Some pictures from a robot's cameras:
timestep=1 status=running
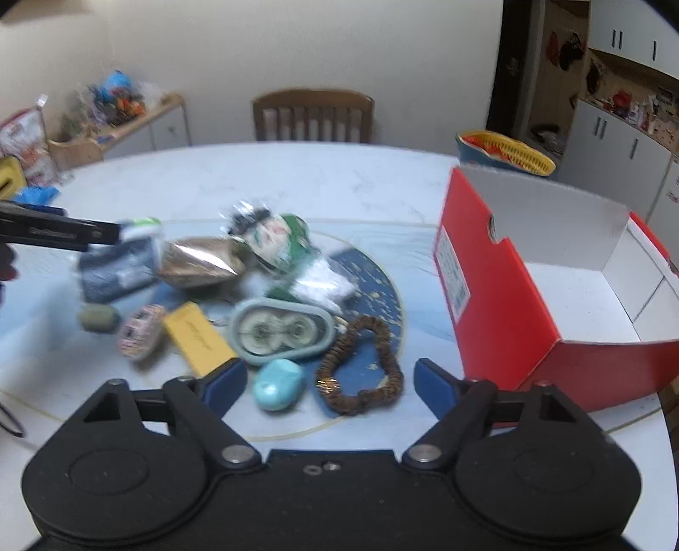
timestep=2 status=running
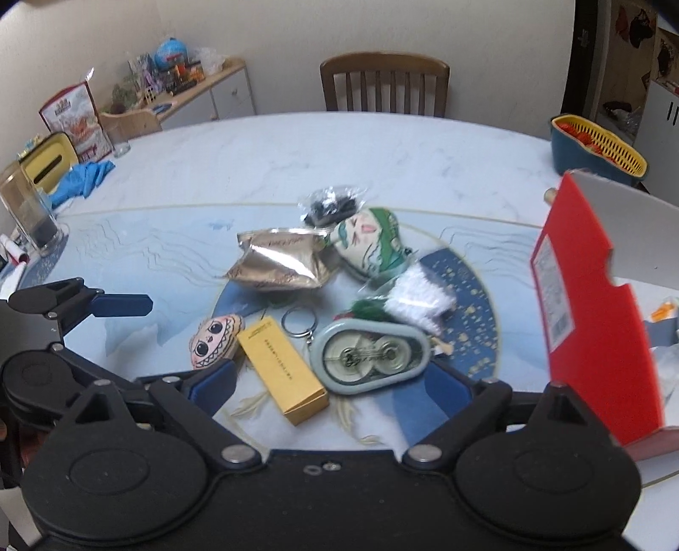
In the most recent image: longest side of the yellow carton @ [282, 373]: 76mm
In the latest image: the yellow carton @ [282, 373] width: 31mm
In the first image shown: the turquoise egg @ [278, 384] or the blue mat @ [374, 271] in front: the turquoise egg
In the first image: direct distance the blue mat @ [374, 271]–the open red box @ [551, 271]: 233mm
